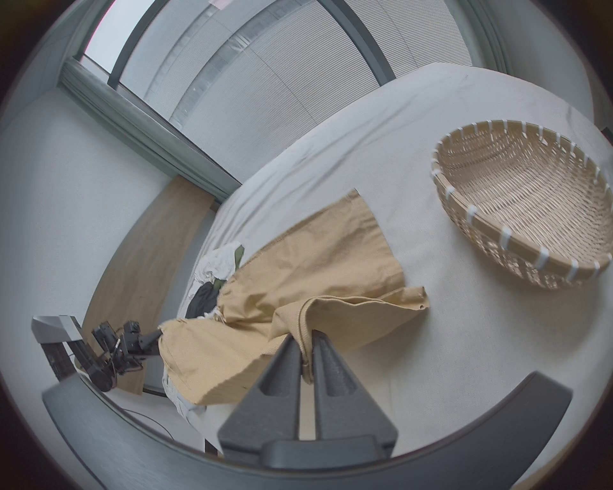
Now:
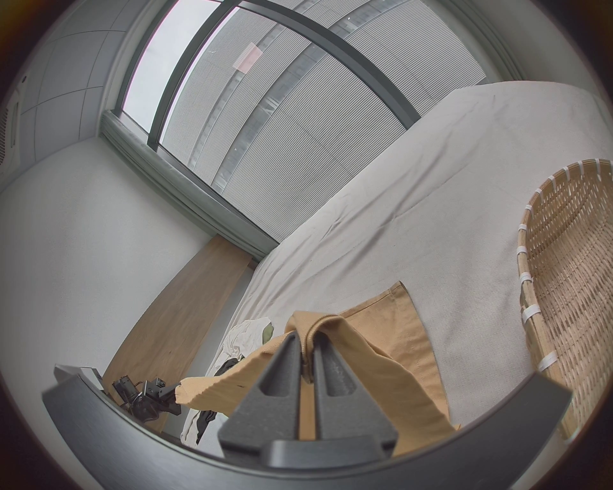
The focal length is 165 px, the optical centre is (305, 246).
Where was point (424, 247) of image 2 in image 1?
[375, 168]
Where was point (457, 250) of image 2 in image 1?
[398, 169]
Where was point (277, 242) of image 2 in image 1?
[240, 182]
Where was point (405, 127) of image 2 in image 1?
[379, 83]
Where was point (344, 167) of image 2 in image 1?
[313, 111]
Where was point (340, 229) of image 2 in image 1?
[306, 162]
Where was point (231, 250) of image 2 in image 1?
[193, 191]
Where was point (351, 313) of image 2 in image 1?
[316, 215]
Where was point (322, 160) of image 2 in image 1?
[293, 102]
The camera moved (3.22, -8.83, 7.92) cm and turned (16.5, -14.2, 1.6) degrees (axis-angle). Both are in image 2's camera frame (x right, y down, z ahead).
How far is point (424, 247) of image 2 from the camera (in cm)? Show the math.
In image 1: (375, 168)
Lens distortion: too large to triangulate
Depth ≈ 25.5 cm
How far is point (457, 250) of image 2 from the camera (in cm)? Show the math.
In image 1: (398, 169)
Lens distortion: too large to triangulate
Depth ≈ 19.7 cm
